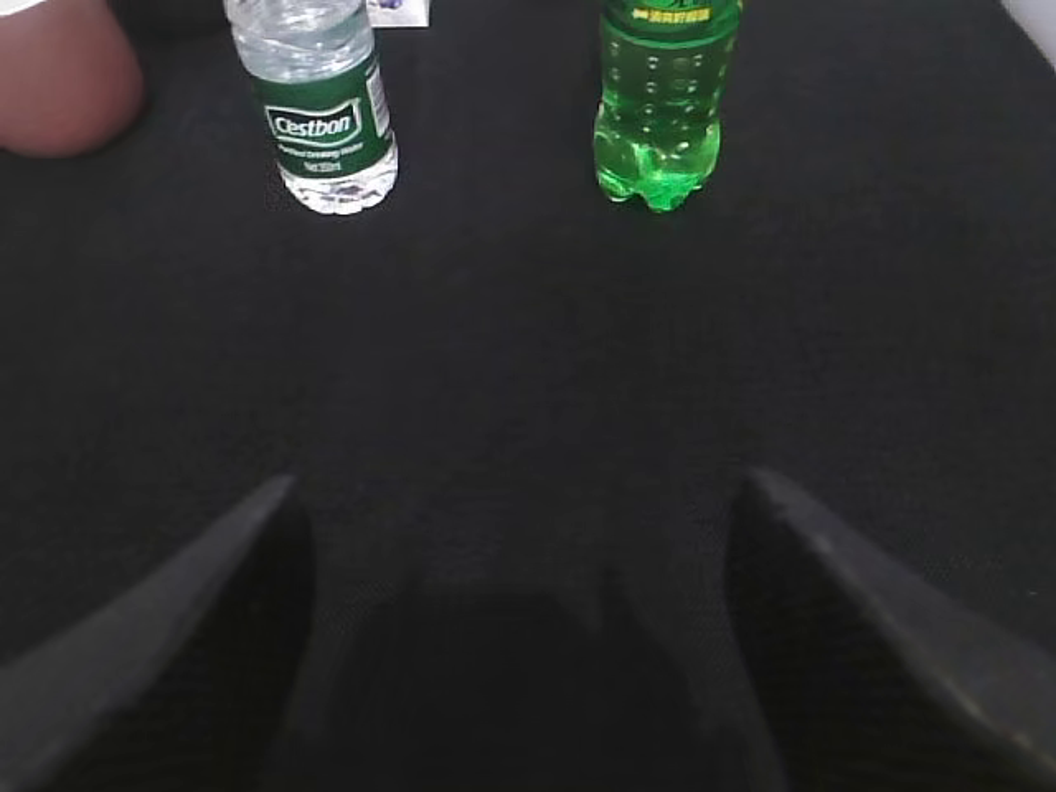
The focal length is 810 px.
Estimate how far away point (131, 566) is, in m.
0.295
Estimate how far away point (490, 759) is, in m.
0.253
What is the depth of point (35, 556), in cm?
29.9
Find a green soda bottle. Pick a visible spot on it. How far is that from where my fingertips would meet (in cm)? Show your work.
Where the fingertips would meet: at (523, 535), depth: about 12.1 cm
Green soda bottle: at (665, 48), depth: about 32.3 cm
Ahead = object depth - fingertip depth = 32.3 - 12.1 = 20.2 cm
Right of the fingertips: about 5.4 cm
Down from the fingertips: about -15.2 cm
Total distance = sqrt(ahead^2 + right^2 + down^2) = sqrt(20.2^2 + 5.4^2 + (-15.2)^2) = 25.9 cm
